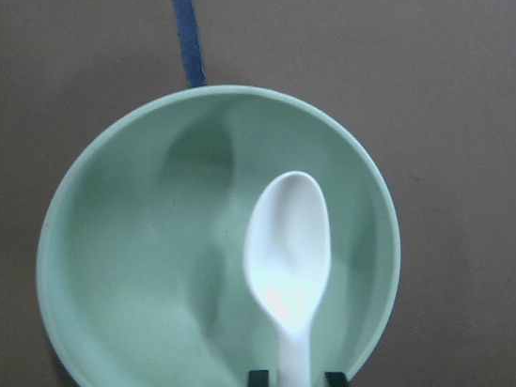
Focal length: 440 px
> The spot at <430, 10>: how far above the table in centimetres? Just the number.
0.0
